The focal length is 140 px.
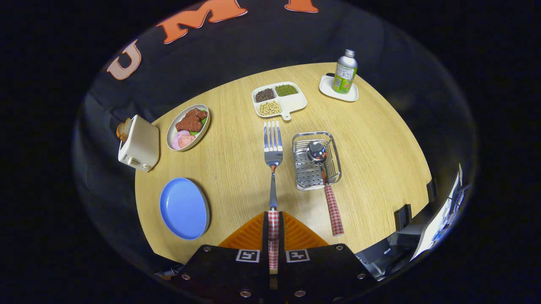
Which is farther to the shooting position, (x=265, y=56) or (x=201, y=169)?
(x=265, y=56)

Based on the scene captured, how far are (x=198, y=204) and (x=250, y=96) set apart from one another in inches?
16.78

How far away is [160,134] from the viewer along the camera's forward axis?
1.534ft

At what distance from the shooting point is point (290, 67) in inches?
19.08

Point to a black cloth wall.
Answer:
(262, 47)

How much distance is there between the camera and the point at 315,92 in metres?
0.398

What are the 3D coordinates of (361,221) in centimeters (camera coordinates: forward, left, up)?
(24.6, -20.5, -17.3)

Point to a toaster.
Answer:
(139, 143)

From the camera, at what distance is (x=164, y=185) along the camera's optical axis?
1.202 feet

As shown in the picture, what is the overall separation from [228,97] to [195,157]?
0.278 metres

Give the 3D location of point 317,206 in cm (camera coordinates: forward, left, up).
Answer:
(28.0, -9.5, -12.4)

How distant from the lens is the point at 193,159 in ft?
1.248

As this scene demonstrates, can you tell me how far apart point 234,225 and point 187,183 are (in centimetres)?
18.6

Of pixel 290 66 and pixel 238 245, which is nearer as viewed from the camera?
pixel 238 245

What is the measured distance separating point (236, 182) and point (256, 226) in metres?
0.233

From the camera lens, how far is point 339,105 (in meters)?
0.366

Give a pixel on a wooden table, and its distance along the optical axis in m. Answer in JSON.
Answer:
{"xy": [380, 139], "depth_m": 0.308}

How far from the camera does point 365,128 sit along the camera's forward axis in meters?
0.327

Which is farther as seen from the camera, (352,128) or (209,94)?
(209,94)

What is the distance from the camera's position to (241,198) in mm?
314
